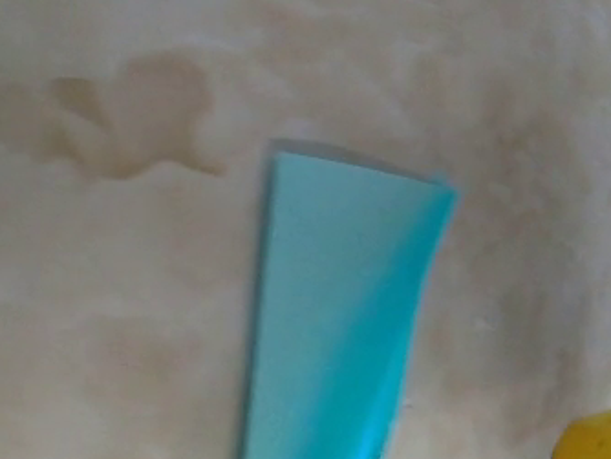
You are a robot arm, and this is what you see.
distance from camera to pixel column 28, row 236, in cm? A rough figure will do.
14
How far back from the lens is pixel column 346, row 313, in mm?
211
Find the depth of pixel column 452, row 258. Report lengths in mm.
251
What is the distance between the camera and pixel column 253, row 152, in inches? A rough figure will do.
7
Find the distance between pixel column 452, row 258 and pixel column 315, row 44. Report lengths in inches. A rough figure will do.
4
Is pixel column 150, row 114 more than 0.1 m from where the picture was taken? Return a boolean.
True
